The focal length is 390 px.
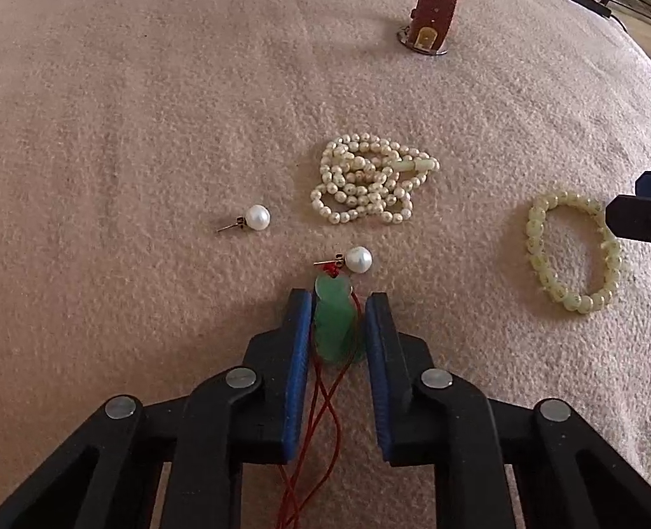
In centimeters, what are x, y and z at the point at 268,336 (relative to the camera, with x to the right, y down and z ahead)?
(-1.5, 1.9, 10.1)

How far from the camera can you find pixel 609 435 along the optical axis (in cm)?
11.8

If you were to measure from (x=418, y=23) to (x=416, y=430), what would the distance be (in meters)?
0.177

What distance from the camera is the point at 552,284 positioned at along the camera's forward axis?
137 mm

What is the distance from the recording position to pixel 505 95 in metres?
0.184

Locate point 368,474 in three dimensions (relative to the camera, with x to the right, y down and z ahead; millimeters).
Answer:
(12, 64, 106)

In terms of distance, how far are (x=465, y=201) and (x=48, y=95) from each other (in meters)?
0.196

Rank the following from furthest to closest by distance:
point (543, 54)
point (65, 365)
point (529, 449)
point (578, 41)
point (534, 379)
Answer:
point (578, 41) > point (543, 54) > point (534, 379) > point (65, 365) > point (529, 449)

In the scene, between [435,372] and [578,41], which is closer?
[435,372]

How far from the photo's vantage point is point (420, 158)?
0.498ft

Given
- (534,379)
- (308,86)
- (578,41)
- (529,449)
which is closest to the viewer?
(529,449)

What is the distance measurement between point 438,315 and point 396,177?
0.056 meters

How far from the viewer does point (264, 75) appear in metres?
0.161

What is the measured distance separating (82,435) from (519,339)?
136mm

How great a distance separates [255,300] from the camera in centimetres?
12.2

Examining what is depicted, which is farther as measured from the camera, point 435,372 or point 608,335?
point 608,335

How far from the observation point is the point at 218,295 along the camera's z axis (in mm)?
120

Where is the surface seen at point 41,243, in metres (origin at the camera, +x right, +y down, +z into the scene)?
(-0.103, -0.003, 0.115)

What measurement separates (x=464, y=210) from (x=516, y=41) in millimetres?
165

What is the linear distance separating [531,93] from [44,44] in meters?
0.284

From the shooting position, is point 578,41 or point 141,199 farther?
point 578,41

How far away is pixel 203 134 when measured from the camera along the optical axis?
143 mm

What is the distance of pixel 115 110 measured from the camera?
0.141 m
